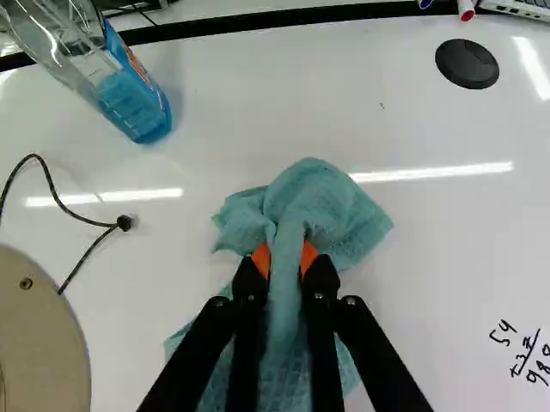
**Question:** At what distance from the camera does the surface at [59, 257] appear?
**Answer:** It's about 0.226 meters away.

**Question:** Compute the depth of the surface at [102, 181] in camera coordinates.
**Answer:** Estimated at 0.246 meters.

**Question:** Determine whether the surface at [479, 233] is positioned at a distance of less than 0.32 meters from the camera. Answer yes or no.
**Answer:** yes

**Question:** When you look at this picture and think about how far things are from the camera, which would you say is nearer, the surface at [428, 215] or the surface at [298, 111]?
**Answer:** The surface at [428, 215] is closer.

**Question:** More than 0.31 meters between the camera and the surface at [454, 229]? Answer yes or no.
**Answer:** no

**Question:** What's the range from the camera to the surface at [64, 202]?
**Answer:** It's roughly 0.240 meters from the lens.

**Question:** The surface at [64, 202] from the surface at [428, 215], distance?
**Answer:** My estimate is 0.424 meters.

